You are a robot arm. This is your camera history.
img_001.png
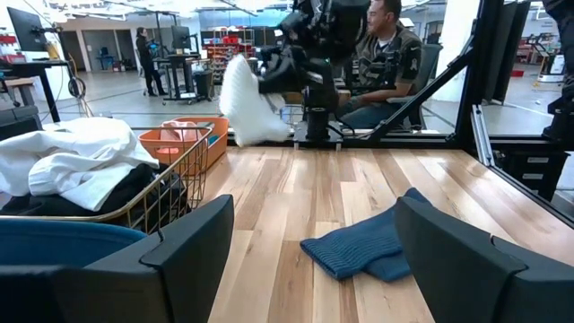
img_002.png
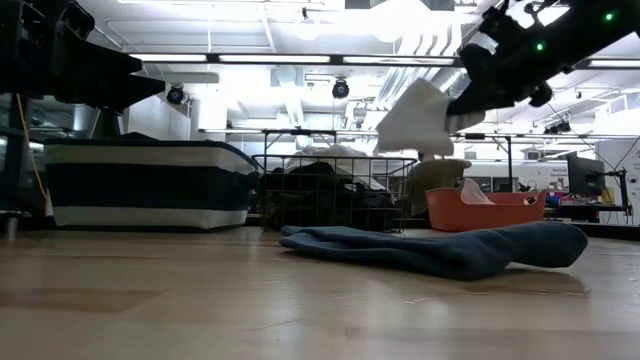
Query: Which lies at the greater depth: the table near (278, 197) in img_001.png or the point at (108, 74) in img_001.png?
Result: the point at (108, 74) in img_001.png
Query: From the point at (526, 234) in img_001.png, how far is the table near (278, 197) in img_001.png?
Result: 37.0 centimeters
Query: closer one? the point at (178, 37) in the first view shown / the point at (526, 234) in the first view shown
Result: the point at (526, 234) in the first view shown
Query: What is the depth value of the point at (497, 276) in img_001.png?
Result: 6.1 centimeters
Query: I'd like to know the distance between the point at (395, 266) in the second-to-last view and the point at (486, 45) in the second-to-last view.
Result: 59.6 centimeters
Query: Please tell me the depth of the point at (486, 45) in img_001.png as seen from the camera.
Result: 65.2 centimeters
